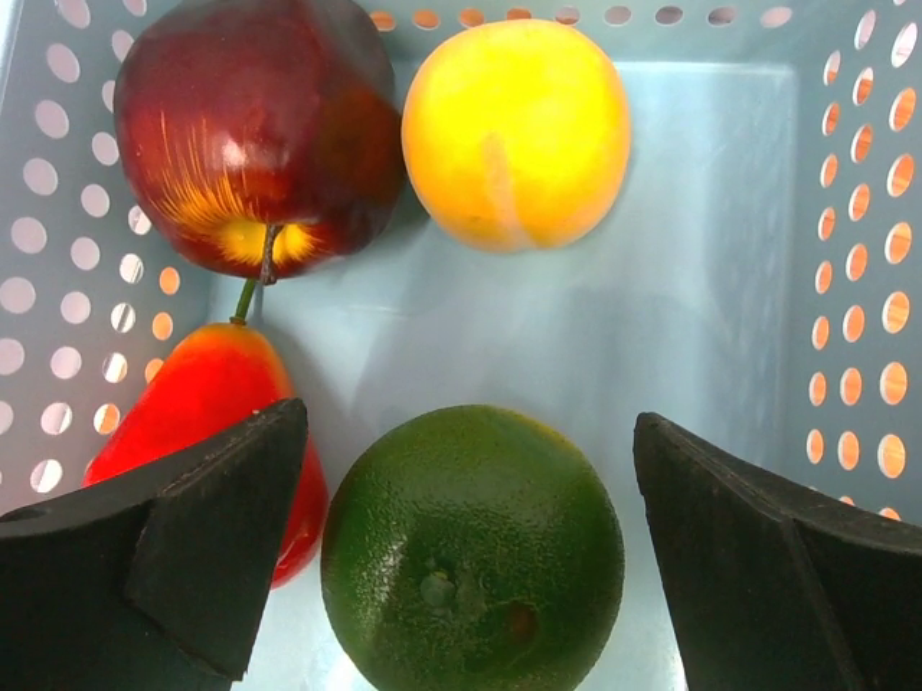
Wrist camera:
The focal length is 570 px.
Does a tool sliding straight from the yellow fruit at (x=516, y=130) to the dark red apple move toward the image's left edge?
(1) no (2) yes
Answer: 2
If the picture were flipped upside down, would the green lime be above the dark red apple?
(1) yes (2) no
Answer: 1
If the dark red apple's image x-coordinate (increasing rightward) were mistakenly reported using the yellow fruit at (x=516, y=130)'s, would the value be too small or too large?
(1) too large (2) too small
Answer: 1
